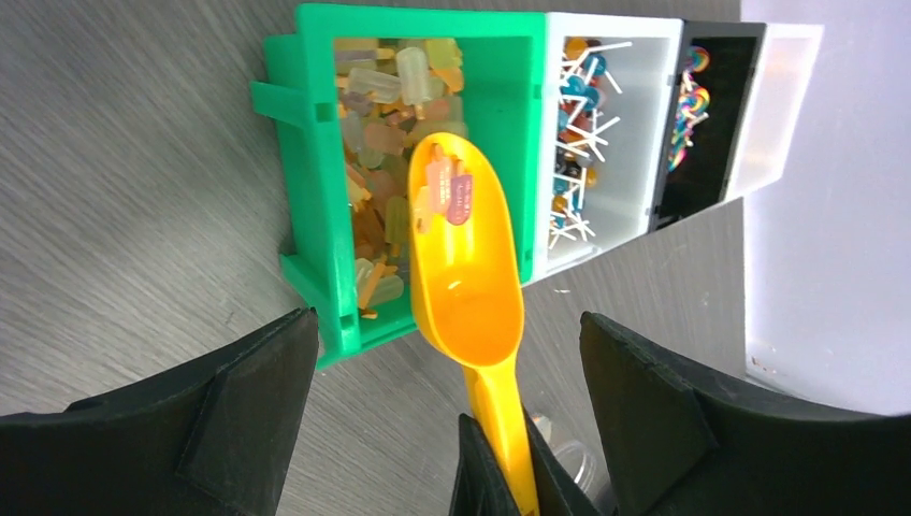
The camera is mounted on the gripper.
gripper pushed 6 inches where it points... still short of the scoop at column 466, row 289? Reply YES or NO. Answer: NO
